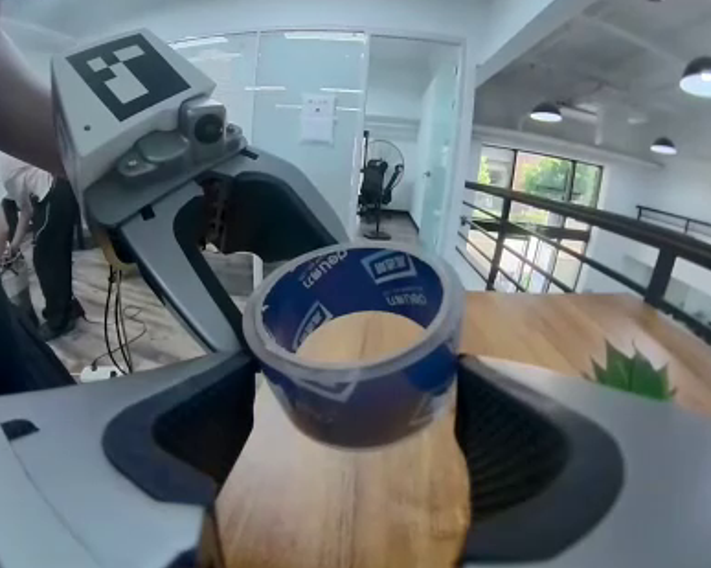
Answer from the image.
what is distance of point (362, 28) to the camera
Point (362, 28) appears at a camera distance of 1939 mm.
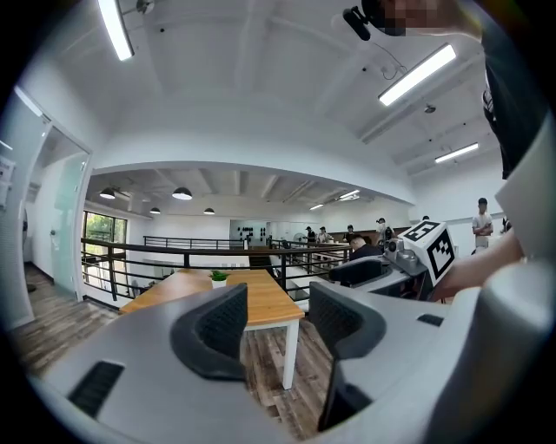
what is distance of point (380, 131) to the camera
Point (380, 131) appears at a camera distance of 2124 mm.
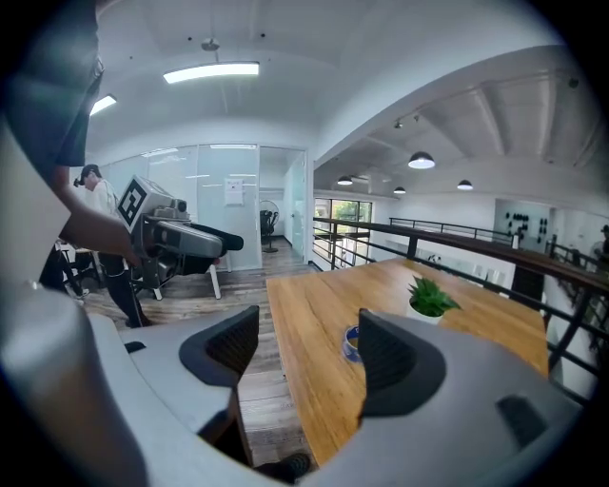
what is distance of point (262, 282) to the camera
Point (262, 282) appears at a camera distance of 2211 mm.
